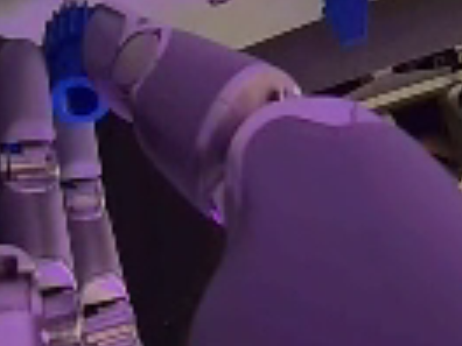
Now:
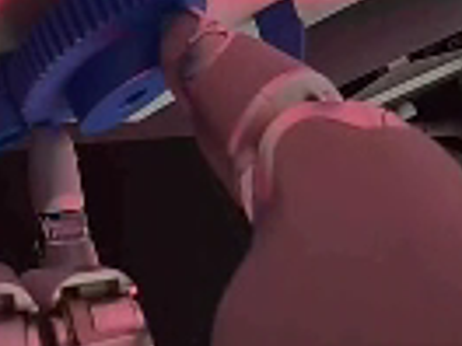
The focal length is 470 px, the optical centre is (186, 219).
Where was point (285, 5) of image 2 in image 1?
out of view
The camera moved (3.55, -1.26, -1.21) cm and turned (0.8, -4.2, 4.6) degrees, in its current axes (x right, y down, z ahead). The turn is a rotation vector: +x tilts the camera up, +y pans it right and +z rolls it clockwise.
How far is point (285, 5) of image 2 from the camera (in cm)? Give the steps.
Match in image 1: out of view, so can't triangulate
Depth ≈ 19.1 cm
